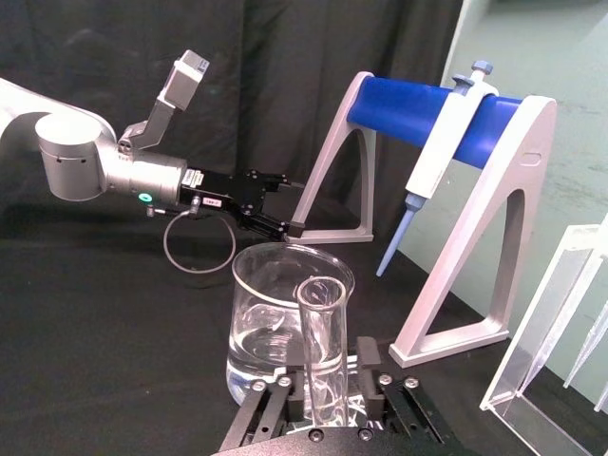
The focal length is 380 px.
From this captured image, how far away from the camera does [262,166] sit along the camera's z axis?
3.032 feet

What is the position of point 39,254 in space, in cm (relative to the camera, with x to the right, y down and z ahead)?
(-32.6, 3.1, 45.8)

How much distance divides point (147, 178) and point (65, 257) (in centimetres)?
16.2

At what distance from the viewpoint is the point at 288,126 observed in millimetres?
896

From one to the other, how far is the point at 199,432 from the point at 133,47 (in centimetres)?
72.0

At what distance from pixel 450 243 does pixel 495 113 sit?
0.427 ft

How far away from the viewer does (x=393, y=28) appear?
0.864 metres

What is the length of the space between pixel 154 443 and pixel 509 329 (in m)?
0.758

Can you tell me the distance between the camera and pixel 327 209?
2.619 feet

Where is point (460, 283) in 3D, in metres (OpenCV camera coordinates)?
(0.378, 0.132, 0.898)

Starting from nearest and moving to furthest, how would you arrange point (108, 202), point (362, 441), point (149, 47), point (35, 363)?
point (362, 441) < point (35, 363) < point (108, 202) < point (149, 47)

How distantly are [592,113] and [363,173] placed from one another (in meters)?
0.409

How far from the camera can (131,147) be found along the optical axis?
395mm

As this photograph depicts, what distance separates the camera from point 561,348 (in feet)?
2.244

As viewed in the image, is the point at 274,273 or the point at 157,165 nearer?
the point at 274,273

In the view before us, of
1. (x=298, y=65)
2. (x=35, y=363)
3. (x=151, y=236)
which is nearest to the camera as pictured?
(x=35, y=363)

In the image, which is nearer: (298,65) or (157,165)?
(157,165)

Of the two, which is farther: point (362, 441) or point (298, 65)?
point (298, 65)

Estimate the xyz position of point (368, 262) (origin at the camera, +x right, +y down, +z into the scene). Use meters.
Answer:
(0.104, 0.054, 0.598)

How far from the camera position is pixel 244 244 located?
572 millimetres

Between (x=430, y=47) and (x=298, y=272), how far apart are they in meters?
0.804

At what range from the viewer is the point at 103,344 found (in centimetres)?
34.6

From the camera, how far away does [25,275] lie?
41.7cm
